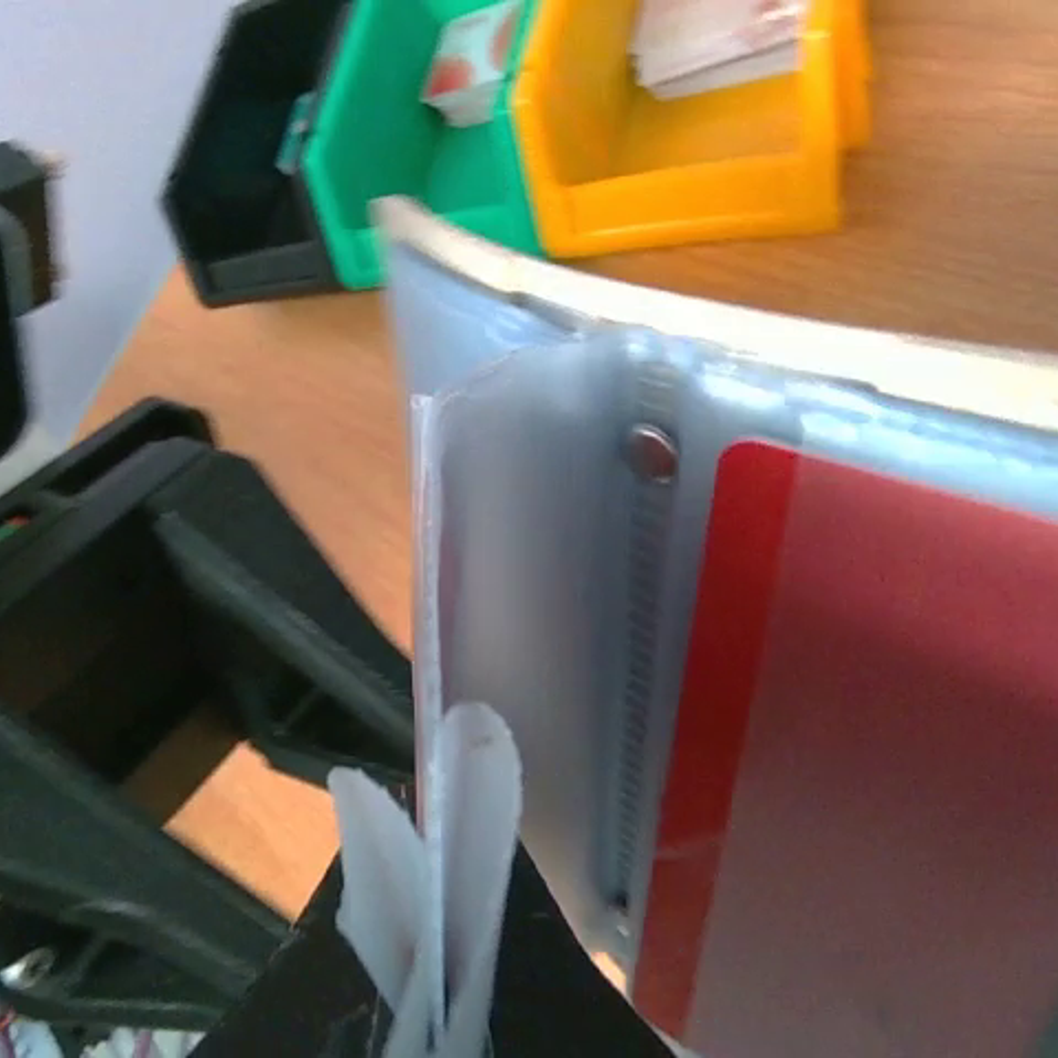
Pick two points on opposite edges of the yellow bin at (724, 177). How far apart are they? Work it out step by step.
Physical size ≈ 13.3 cm
Edges: (516, 128), (867, 128)
Size in pixels = 867 - 516 = 351 px
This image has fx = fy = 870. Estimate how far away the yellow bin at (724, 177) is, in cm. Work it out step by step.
Depth = focal length · physical size / size in pixels = 870 · 13.3 / 351 = 33.0 cm
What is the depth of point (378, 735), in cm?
14.8
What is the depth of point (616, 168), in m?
0.396
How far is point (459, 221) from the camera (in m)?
0.396
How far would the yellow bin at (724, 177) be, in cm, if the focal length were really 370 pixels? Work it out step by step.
Depth = focal length · physical size / size in pixels = 370 · 13.3 / 351 = 14.0 cm
